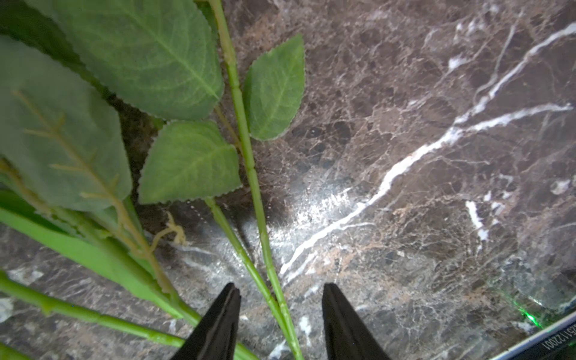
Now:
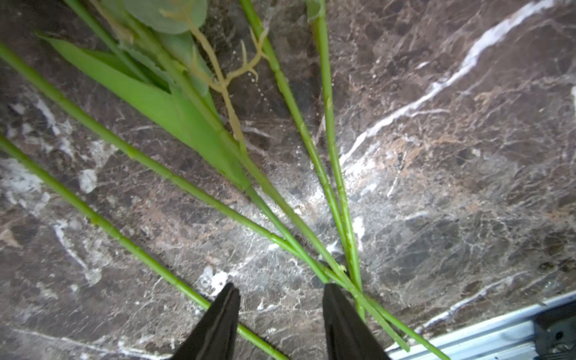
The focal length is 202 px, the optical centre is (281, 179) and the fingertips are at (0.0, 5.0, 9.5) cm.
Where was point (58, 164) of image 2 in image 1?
out of view
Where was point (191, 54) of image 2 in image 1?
[117, 220]
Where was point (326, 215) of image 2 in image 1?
[272, 318]
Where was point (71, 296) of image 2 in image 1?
out of view
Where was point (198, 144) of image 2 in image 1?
[128, 286]
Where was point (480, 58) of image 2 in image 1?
[393, 183]
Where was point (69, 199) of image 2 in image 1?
out of view
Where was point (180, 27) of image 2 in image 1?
[103, 204]
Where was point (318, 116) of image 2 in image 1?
[258, 233]
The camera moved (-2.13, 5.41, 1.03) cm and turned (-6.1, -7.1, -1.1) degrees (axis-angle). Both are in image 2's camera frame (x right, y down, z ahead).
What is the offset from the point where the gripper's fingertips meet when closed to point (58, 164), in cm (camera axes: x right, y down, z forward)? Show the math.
Match in image 1: out of view, so can't triangulate
Estimated depth: about 13.0 cm
Right of the camera = (x - centre x) * depth / focal length = (58 - 281) * 13.0 / 202 = -14.4 cm
Down from the camera = (y - centre y) * depth / focal length = (164 - 179) * 13.0 / 202 = -1.0 cm
From the fingertips = (right, down, depth) - fingertips = (-14.4, -1.0, 13.0) - (0.0, 5.0, 9.5) = (-14.4, -6.0, 3.5) cm
Is that point where the fingertips would close? no
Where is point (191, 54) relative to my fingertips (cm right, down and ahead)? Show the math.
Match in image 1: (117, 220)
Lens distortion: small, but non-square pixels can throw off triangulation
Estimated depth: about 8.3 cm
Right of the camera: about -3.7 cm
Down from the camera: about -4.8 cm
From the fingertips = (right, down, depth) - fingertips = (-3.7, -4.8, 8.3) - (0.0, 5.0, 9.5) = (-3.7, -9.8, -1.2) cm
Is that point where the fingertips would close? no
